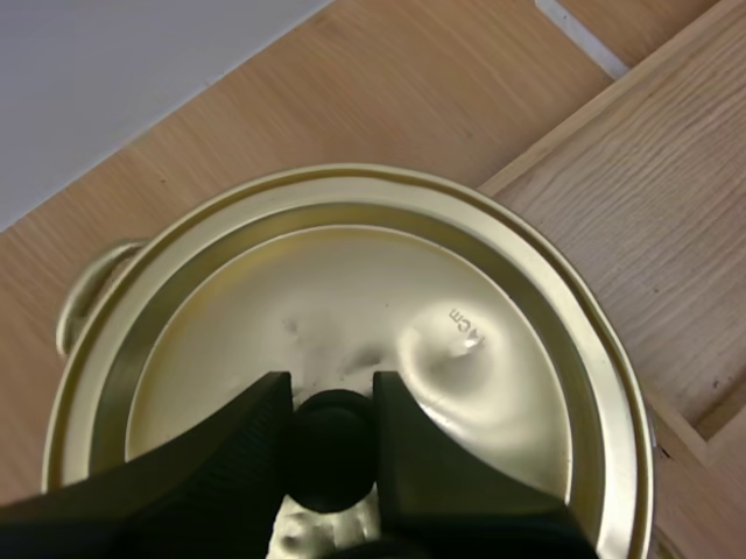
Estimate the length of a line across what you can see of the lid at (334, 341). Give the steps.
Actual size ≈ 16.9 cm
Edge pixels: (93, 312), (634, 379)
Size in the image = √((634 - 93)² + (379 - 312)²) = 545 px
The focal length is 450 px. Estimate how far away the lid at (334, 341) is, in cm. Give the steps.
Depth = focal length × actual size / size in the image = 450 × 16.9 / 545 = 14.0 cm
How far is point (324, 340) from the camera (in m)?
0.141
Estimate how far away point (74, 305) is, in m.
0.147
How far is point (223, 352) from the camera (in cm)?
14.0
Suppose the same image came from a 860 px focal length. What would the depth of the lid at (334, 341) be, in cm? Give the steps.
Depth = focal length × actual size / size in the image = 860 × 16.9 / 545 = 26.7 cm
